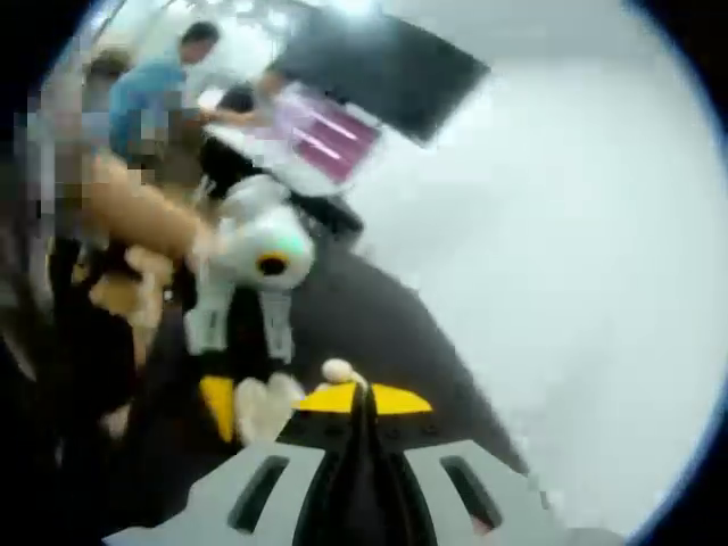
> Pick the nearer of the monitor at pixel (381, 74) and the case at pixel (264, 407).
case
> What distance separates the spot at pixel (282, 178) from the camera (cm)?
45.1
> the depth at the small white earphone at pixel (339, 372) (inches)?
4.5
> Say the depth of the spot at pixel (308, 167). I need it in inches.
25.5
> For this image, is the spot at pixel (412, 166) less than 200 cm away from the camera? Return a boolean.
true
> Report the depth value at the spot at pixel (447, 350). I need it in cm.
61.9
